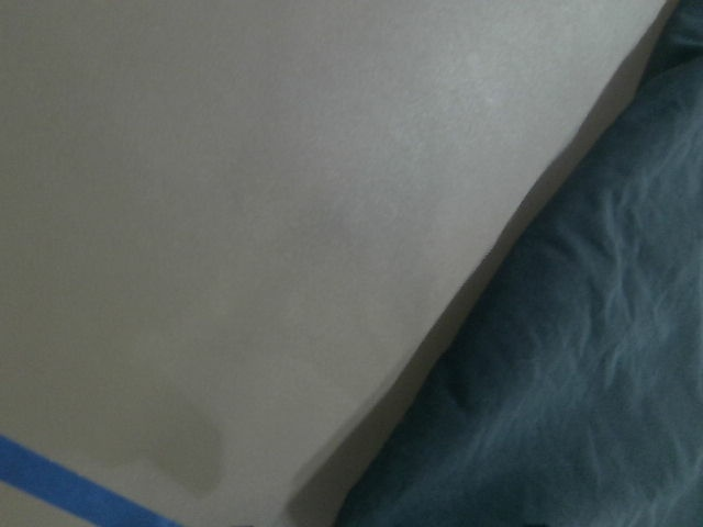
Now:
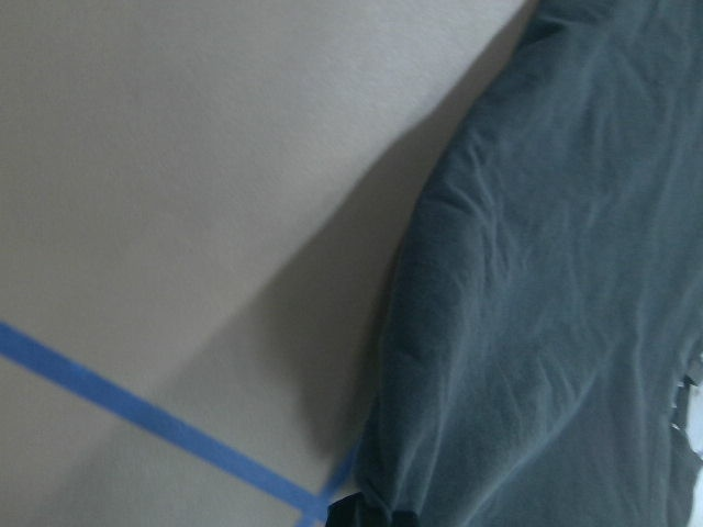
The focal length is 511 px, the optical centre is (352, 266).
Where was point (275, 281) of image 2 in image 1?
[381, 401]
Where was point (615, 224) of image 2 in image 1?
out of view
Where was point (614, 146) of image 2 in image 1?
out of view
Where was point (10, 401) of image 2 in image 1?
out of view
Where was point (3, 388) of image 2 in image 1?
out of view
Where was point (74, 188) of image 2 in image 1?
[165, 314]
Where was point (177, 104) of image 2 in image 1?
[281, 209]
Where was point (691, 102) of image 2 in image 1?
out of view
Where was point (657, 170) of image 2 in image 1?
out of view
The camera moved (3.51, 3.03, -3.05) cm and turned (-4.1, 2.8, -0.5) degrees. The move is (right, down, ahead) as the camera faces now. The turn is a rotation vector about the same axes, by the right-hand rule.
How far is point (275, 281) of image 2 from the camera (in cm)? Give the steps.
In image 1: (381, 401)
Lens distortion: small
Without the rotation = (381, 401) rotated by (4.1, -2.8, 0.5) degrees = (355, 362)
Parallax in y = 362 − 281 = 81 px
Pixels from centre = 362 − 266 = 96 px
Depth = (focal length × move down − pixels from centre × move ahead) / parallax = (511 × 3.03 − 96 × (-3.05)) / 81 = (1548.33 − (-292.8)) / 81 = 1841.13 / 81 = 22.7 cm
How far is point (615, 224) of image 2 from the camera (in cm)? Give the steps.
In image 1: out of view, so can't triangulate
Depth by eye ≈ 33.4 cm
